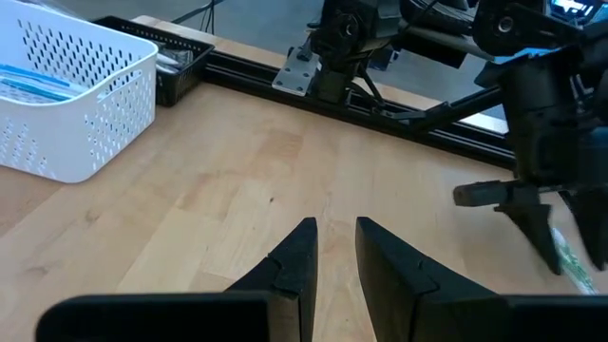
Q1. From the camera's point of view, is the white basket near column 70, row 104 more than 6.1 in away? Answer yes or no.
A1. Yes.

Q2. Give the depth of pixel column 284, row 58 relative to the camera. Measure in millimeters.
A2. Around 561 mm.

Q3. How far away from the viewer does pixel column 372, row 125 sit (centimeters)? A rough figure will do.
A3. It's about 44 cm away.

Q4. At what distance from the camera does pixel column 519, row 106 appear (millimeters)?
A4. The depth is 281 mm.

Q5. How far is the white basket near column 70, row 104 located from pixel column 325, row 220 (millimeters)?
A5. Around 223 mm, point to point.

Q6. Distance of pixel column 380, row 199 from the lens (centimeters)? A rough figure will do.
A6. It's roughly 34 cm from the lens.

